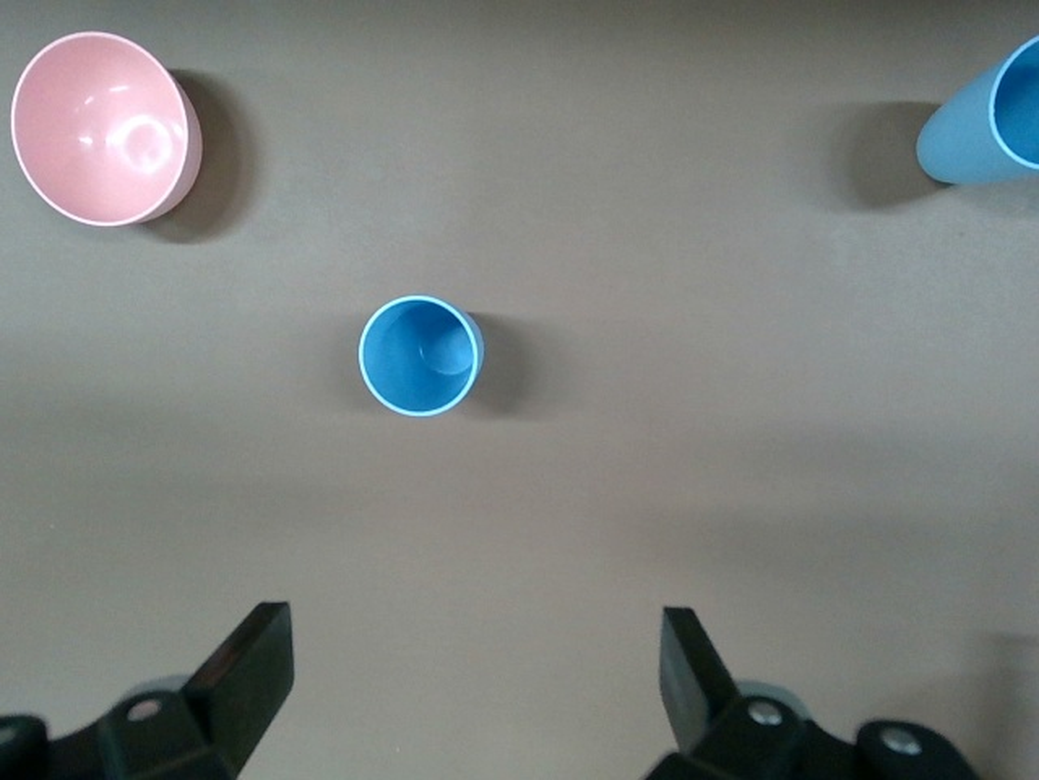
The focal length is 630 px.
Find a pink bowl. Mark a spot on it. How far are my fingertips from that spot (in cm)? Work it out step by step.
Where the fingertips would meet: pixel (482, 621), depth ≈ 16.4 cm
Pink bowl: pixel (101, 125), depth ≈ 49.4 cm
Forward = object depth - fingertip depth = 49.4 - 16.4 = 33.0 cm
Right of the fingertips ≈ -32.4 cm
Down from the fingertips ≈ -27.1 cm
Straight-line distance = √(forward² + right² + down²) = √(33.0² + (-32.4)² + (-27.1)²) = 53.6 cm
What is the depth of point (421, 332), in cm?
50.2
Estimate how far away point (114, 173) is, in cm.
50.0
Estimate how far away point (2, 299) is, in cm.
53.8
